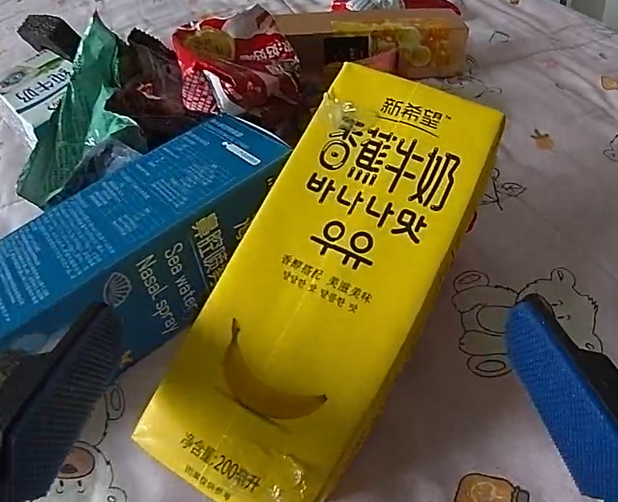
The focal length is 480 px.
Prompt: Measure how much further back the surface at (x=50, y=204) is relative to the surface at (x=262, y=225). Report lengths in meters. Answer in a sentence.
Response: The distance from the camera to the surface at (x=50, y=204) minus the distance to the surface at (x=262, y=225) comes out to 0.075 metres.

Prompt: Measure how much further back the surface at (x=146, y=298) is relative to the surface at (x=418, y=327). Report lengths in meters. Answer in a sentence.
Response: The distance from the camera to the surface at (x=146, y=298) minus the distance to the surface at (x=418, y=327) comes out to 0.039 metres.

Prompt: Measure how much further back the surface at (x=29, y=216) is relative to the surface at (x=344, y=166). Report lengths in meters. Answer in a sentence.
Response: The distance from the camera to the surface at (x=29, y=216) minus the distance to the surface at (x=344, y=166) comes out to 0.101 metres.

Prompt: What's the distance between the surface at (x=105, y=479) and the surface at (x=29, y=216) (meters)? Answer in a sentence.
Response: The distance separating the surface at (x=105, y=479) and the surface at (x=29, y=216) is roughly 0.150 metres.

